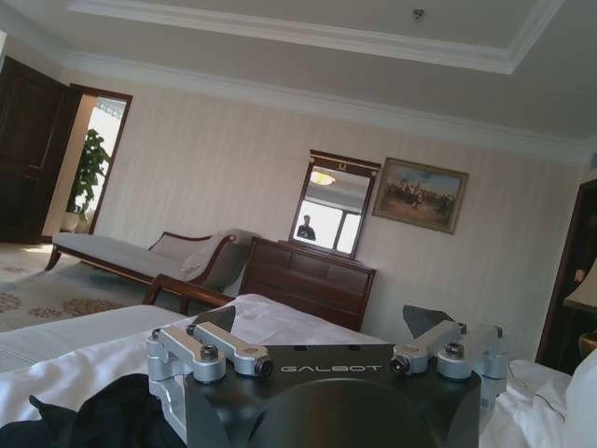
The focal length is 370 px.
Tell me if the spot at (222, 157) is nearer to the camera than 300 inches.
Yes.
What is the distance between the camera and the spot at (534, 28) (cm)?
Around 218.1 centimetres.
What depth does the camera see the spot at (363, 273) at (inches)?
Close to 124.8 inches.
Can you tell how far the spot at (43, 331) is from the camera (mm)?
Its depth is about 1223 millimetres.
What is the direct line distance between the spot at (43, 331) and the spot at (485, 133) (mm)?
About 3701 millimetres.
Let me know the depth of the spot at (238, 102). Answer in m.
The spot at (238, 102) sits about 4.035 metres away.
